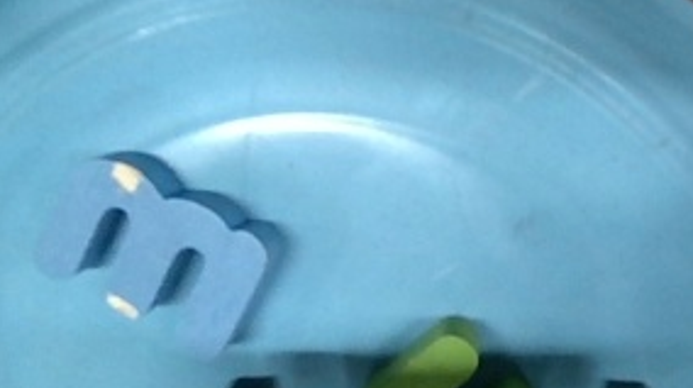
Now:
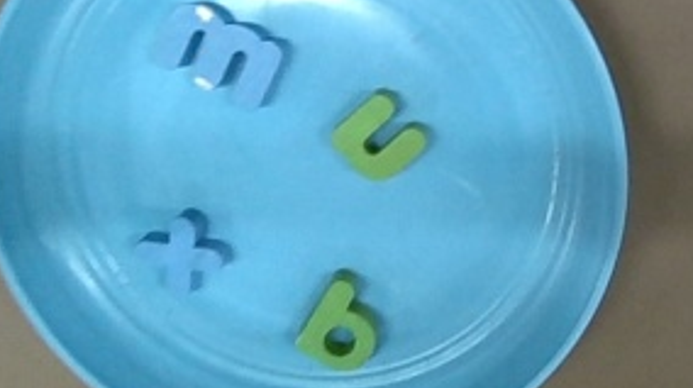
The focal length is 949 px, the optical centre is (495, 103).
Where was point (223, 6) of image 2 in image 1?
[165, 161]
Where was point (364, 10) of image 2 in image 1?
[424, 172]
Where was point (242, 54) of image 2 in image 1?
[195, 254]
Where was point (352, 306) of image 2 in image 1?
out of view
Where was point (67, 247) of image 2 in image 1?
out of view
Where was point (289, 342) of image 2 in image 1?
out of view
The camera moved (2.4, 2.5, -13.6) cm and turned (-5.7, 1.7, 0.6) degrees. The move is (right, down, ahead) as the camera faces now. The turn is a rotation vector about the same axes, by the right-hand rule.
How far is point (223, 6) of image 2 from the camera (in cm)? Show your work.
In image 1: (165, 161)
Lens distortion: small
With the camera's turn undone = (165, 161) rotated by (5.7, -1.7, -0.6) degrees = (134, 70)
Parallax in x = 134 - 223 = -89 px
Pixels from centre = 134 - 495 = -361 px
Depth = (focal length × move right - pixels from centre × move ahead) / parallax = (949 × 2.4 - (-361) × (-13.6)) / (-89) = (2277.6 - 4909.6) / (-89) = -2632 / (-89) = 29.6 cm
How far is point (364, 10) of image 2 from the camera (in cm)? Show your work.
In image 1: (424, 172)
Lens distortion: small
With the camera's turn undone = (424, 172) rotated by (5.7, -1.7, -0.6) degrees = (396, 78)
Parallax in y = 78 - 10 = 68 px
Pixels from centre = 78 - 103 = -25 px
Depth = (focal length × move down - pixels from centre × move ahead) / parallax = (949 × 2.5 - (-25) × (-13.6)) / 68 = (2372.5 - 340) / 68 = 2032.5 / 68 = 29.9 cm
